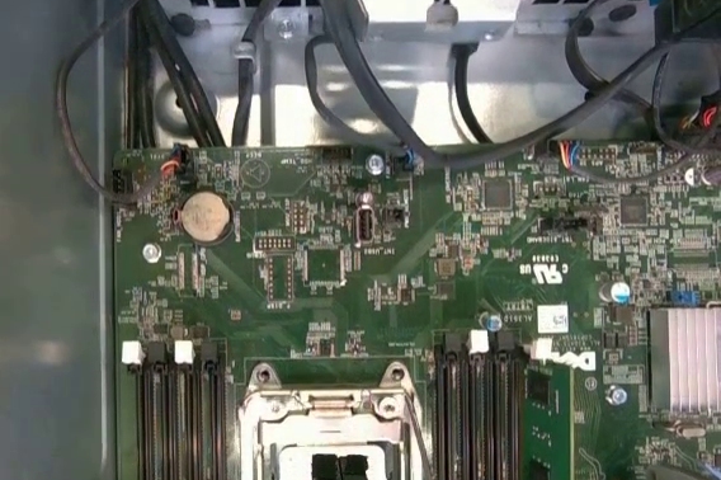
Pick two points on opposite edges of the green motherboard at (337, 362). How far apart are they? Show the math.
Real size ≈ 22.1 cm
Edge pixels: (117, 362), (674, 362)
Apparent size = 674 - 117 = 557 px
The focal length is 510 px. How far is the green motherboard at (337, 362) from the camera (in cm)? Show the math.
Distance from the camera = focal length × real size / apparent size = 510 × 22.1 / 557 = 20.2 cm
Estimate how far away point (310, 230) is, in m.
0.21
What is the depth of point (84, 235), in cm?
19.2
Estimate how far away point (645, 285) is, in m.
0.21
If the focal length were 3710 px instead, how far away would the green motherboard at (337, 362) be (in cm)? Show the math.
Distance from the camera = focal length × real size / apparent size = 3710 × 22.1 / 557 = 147.2 cm
